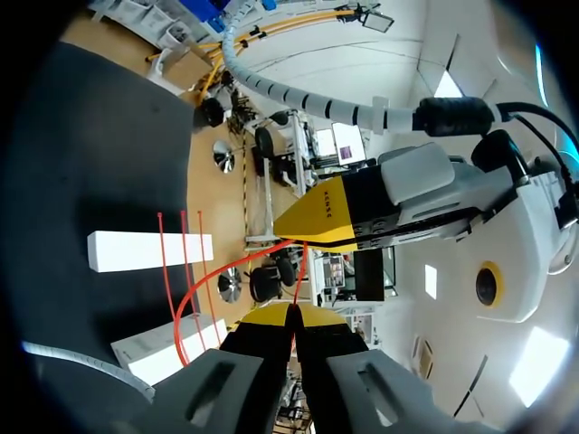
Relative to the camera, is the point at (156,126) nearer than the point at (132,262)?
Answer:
Nope.
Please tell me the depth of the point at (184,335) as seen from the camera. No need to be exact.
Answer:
About 29 centimeters.
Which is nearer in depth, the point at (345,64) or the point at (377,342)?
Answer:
I'd say the point at (345,64).
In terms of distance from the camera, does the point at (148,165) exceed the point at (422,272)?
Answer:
Nope.
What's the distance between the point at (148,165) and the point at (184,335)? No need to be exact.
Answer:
I'd say 40 centimeters.
